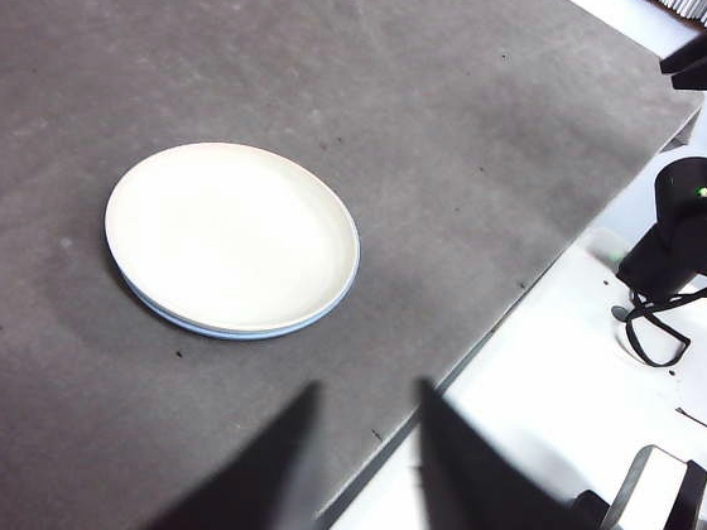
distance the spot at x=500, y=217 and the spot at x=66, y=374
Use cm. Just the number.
42.7
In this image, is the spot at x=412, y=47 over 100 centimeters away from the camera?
no
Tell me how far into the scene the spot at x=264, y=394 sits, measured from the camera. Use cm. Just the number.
43.0
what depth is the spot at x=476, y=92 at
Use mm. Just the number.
745
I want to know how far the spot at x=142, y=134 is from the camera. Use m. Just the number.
0.564
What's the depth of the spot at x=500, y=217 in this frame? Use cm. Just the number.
60.6
